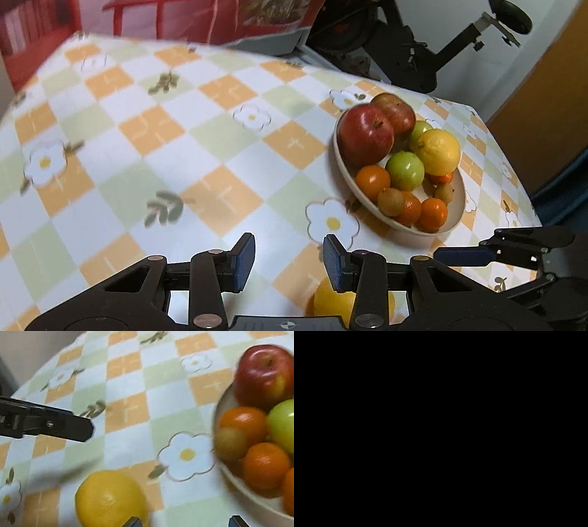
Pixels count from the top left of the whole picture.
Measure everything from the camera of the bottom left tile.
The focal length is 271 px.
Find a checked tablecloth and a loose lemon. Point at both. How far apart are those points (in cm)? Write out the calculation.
Checked tablecloth: at (140, 376), depth ~ 35.3 cm
Loose lemon: at (109, 500), depth ~ 18.6 cm
Offset across the image ~ 14.2 cm
Depth offset = 35.3 - 18.6 = 16.7 cm
Straight-line distance = sqrt(offset across the image**2 + depth offset**2) = sqrt(14.2**2 + 16.7**2) = 21.9 cm
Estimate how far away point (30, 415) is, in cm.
14.7
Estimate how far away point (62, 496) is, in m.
0.262
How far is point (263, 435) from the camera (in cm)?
21.8
